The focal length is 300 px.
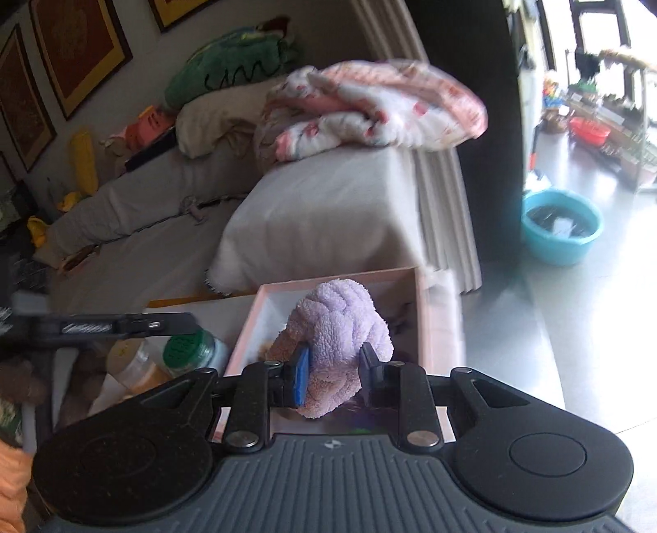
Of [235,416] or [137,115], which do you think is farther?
[137,115]

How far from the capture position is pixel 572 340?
73.9 cm

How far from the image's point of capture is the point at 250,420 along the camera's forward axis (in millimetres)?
63

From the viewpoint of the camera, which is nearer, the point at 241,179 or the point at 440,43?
the point at 440,43

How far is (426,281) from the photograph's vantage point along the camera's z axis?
358 mm

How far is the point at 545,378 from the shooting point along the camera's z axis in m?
0.693

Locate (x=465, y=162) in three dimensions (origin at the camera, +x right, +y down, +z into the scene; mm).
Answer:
(386, -327, 788)

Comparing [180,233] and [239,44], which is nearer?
[239,44]

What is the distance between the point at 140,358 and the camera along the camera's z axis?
0.311m

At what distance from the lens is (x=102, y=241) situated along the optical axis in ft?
4.435

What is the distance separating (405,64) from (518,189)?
547mm

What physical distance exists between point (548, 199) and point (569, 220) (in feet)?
0.430

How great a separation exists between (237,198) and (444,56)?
795mm

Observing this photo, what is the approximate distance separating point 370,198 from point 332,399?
0.872ft

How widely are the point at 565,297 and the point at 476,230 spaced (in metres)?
0.416

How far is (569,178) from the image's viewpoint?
132.5cm

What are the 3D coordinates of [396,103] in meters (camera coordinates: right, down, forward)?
(0.099, -0.265, 0.413)

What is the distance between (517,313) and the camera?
2.896 ft

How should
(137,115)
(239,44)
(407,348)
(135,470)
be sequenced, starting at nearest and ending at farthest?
(135,470)
(407,348)
(239,44)
(137,115)

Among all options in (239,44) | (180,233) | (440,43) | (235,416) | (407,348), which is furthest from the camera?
(180,233)

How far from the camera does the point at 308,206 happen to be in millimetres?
374

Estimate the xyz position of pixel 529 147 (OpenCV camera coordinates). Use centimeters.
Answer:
(71.4, -46.5, 87.5)

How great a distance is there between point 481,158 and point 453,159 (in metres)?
0.166
